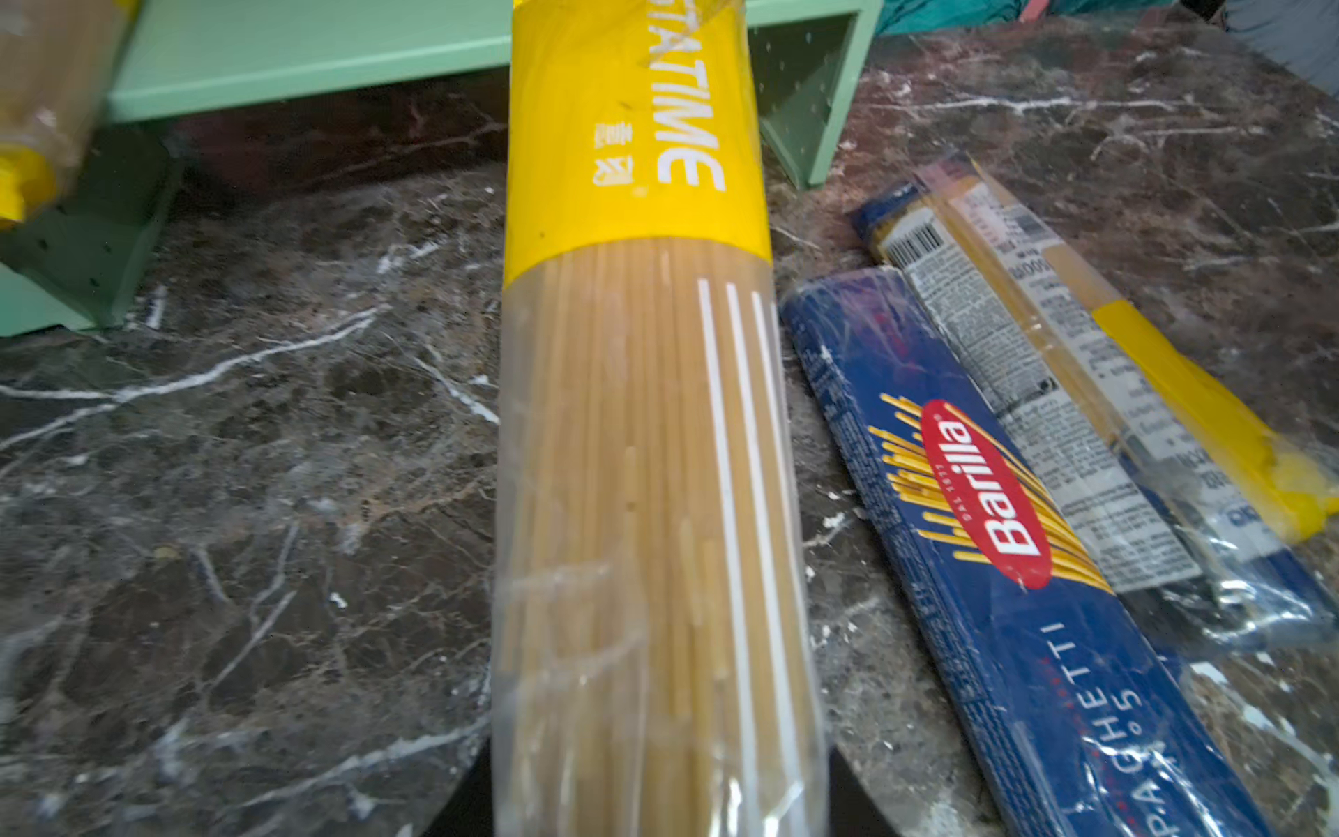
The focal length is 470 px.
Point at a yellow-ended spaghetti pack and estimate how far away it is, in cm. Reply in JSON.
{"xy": [653, 161], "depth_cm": 9.6}
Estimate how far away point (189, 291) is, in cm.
32.5
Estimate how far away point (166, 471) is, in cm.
25.8
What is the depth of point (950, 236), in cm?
26.9
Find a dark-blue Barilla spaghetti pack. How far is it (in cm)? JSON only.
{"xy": [1099, 757], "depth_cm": 16.0}
